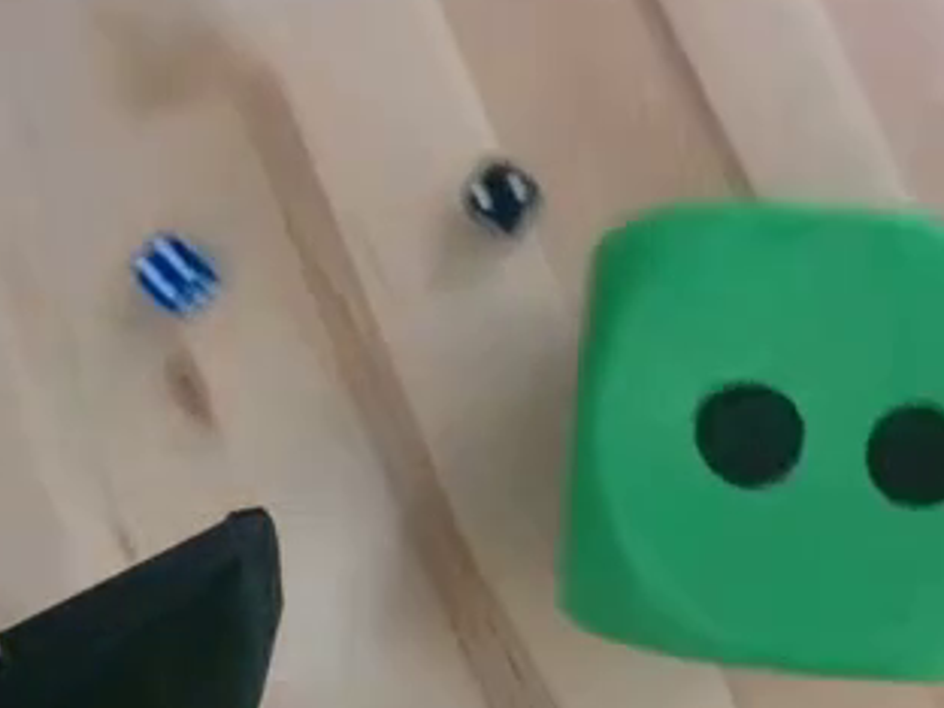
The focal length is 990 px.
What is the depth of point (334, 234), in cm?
23.9
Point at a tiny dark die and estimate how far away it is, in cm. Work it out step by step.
Position in the image: (497, 201)
Opposite edges: (475, 171), (529, 225)
Size in the image = √((529 − 475)² + (225 − 171)²) = 76 px
True size ≈ 1.7 cm
Distance = focal length × true size / size in the image = 990 × 1.7 / 76 = 22.1 cm
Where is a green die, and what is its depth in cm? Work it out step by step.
Position in the image: (803, 443)
Opposite edges: (794, 668), (837, 210)
Size in the image = √((837 − 794)² + (668 − 210)²) = 460 px
True size ≈ 7.4 cm
Distance = focal length × true size / size in the image = 990 × 7.4 / 460 = 15.9 cm
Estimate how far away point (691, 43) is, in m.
0.242
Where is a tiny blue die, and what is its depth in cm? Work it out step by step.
Position in the image: (177, 273)
Opposite edges: (143, 243), (203, 303)
Size in the image = √((203 − 143)² + (303 − 243)²) = 85 px
True size ≈ 1.9 cm
Distance = focal length × true size / size in the image = 990 × 1.9 / 85 = 22.1 cm
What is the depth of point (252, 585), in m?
0.097
